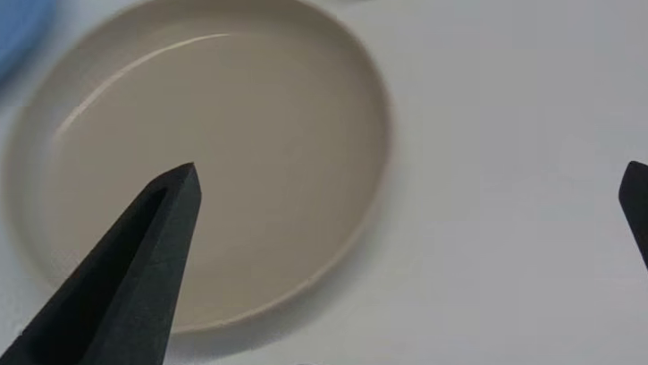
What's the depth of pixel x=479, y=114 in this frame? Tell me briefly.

About 33.6 cm.

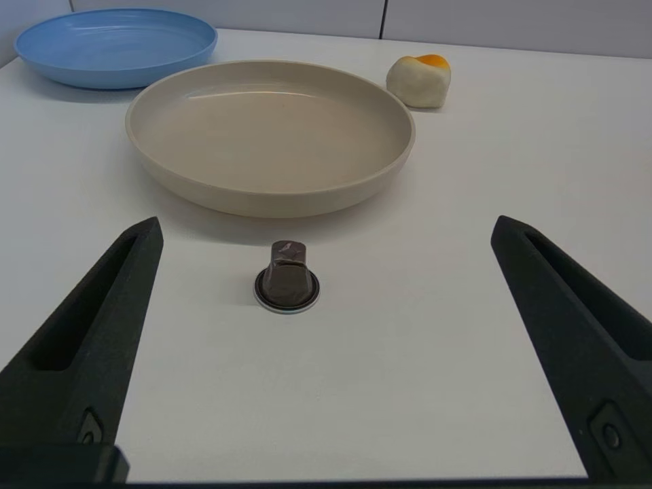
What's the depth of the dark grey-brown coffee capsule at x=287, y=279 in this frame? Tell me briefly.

About 22.2 cm.

